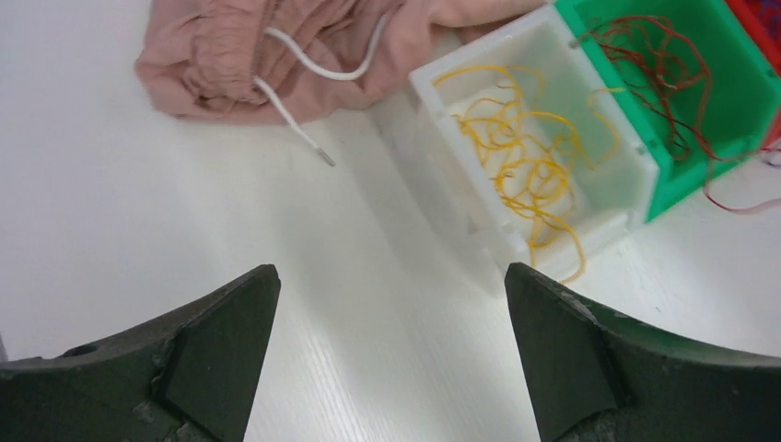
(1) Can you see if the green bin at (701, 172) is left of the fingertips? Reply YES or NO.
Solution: NO.
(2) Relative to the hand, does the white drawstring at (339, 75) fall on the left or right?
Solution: Left.
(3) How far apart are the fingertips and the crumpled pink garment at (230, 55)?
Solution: 210 mm.
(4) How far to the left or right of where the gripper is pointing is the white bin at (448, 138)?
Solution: 37 mm to the right.
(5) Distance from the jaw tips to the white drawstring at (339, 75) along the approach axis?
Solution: 188 mm.
